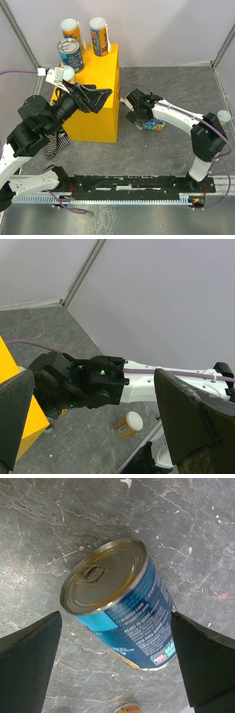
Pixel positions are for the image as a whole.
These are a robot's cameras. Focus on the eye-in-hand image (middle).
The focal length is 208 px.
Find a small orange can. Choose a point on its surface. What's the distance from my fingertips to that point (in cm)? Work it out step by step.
Where the fingertips would meet: at (92, 373), depth ≈ 14.9 cm
Small orange can: at (129, 423), depth ≈ 67.4 cm
Forward = object depth − fingertip depth = 67.4 − 14.9 = 52.5 cm
Right of the fingertips ≈ 11.0 cm
Down from the fingertips ≈ 23.2 cm
Distance = √(forward² + right² + down²) = √(52.5² + 11.0² + 23.2²) = 58.4 cm
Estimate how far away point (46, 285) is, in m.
0.908
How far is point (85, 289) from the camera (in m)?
1.008
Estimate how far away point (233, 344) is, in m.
0.682
